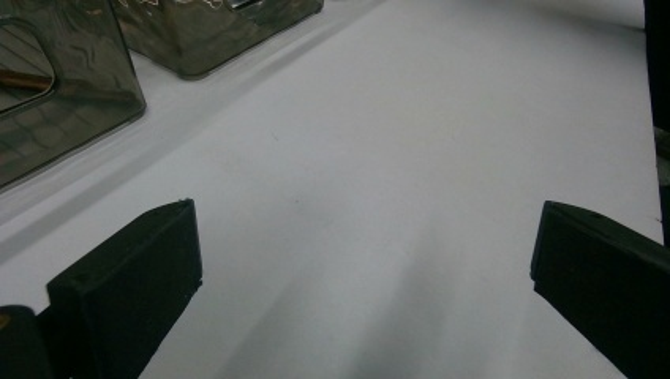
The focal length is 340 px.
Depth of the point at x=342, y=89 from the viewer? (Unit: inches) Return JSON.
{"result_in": 8.8}
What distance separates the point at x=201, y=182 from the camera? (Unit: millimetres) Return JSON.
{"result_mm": 162}
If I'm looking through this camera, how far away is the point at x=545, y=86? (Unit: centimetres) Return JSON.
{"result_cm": 26.1}
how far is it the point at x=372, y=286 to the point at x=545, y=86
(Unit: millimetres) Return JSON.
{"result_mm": 224}
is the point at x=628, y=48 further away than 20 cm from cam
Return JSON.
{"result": true}
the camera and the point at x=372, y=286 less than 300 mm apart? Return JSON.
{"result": true}
